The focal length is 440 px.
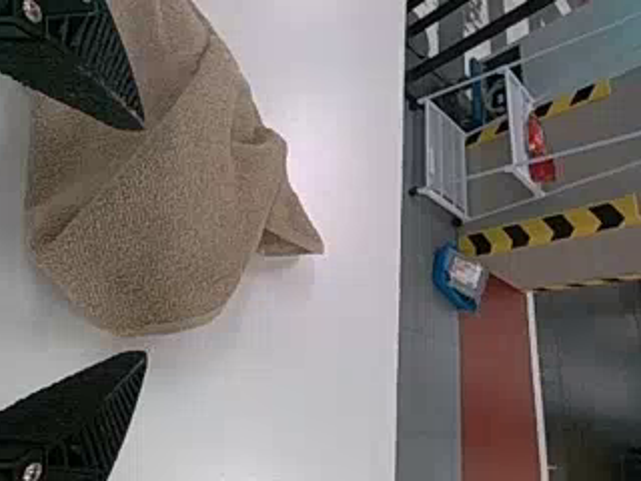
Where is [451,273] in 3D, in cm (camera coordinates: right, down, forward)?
(61.3, 15.4, 203.4)

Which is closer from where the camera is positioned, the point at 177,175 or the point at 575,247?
the point at 177,175

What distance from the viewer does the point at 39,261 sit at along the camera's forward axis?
228 millimetres

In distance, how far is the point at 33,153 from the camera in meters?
0.260

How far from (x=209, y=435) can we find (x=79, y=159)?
8.08 inches

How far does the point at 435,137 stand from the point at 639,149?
0.872m

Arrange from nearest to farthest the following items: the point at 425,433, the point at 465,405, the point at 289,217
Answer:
the point at 289,217, the point at 425,433, the point at 465,405

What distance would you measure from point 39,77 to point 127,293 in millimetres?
134

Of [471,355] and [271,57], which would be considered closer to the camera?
[271,57]

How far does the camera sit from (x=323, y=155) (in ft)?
1.494

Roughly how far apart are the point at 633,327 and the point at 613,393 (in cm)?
135.6

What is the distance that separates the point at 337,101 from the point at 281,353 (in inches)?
11.34

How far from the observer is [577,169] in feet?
6.472

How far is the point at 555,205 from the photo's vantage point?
1.995 m

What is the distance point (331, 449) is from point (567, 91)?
7.789 feet

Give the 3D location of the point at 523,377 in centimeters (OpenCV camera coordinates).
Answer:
(118.1, 79.7, 251.9)

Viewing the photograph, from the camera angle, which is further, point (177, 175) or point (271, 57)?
point (271, 57)

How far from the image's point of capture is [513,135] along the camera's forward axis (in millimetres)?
1864

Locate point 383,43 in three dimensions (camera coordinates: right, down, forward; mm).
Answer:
(86, -271, 593)

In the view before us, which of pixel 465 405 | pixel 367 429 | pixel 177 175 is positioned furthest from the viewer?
pixel 465 405

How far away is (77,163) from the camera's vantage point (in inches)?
10.60

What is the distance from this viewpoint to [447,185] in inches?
87.52

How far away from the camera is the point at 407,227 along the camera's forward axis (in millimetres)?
2010
